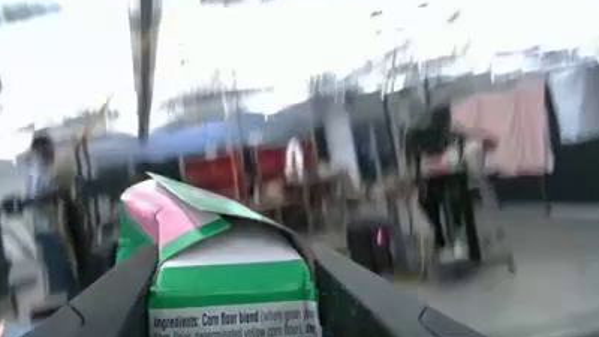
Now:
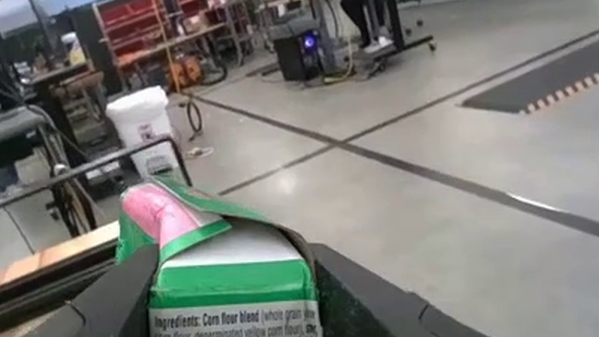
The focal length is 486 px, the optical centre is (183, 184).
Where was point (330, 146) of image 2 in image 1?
out of view
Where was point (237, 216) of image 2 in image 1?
on the gripper
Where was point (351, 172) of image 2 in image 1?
out of view
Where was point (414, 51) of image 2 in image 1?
[491, 270]
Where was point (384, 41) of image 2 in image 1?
[459, 252]
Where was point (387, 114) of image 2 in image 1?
hidden
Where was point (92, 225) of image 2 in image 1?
out of view
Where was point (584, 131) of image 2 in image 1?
out of view
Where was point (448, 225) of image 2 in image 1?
out of view
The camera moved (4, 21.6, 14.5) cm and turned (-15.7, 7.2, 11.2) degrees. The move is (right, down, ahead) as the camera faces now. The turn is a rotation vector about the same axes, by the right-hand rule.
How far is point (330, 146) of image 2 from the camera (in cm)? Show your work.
In image 1: out of view, so can't triangulate
Depth by eye ≈ 296.4 cm
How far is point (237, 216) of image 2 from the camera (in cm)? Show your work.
In image 1: it moves with the camera, so can't triangulate
Depth by eye ≈ 10.2 cm
